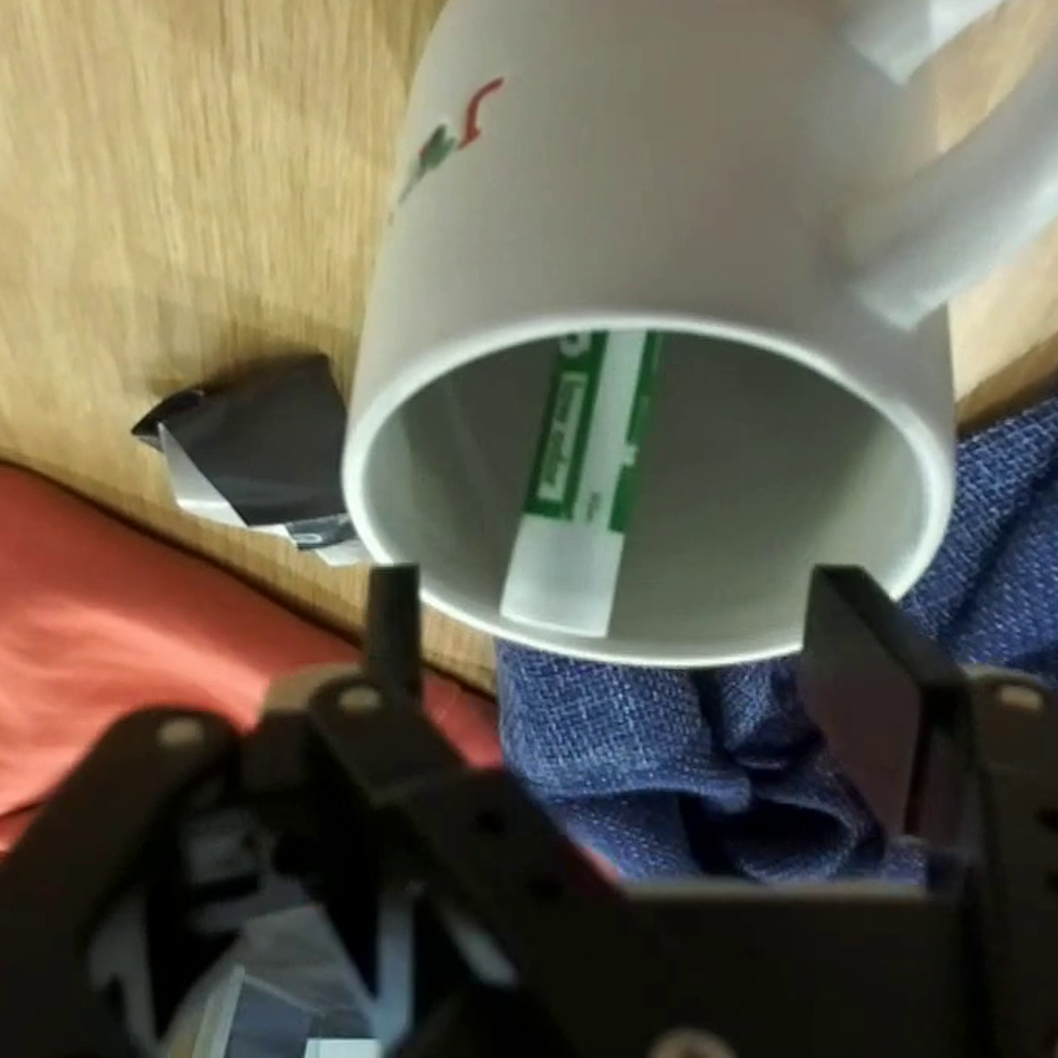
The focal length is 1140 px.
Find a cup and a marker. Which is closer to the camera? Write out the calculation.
Cup: pixel (640, 206), depth ≈ 14.5 cm
Marker: pixel (589, 484), depth ≈ 18.9 cm
Depths: 14.5 < 18.9
Answer: cup
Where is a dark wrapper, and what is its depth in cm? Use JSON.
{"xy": [254, 448], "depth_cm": 29.4}
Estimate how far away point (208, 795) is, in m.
0.110
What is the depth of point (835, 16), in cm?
16.7
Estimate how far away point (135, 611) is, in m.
0.389
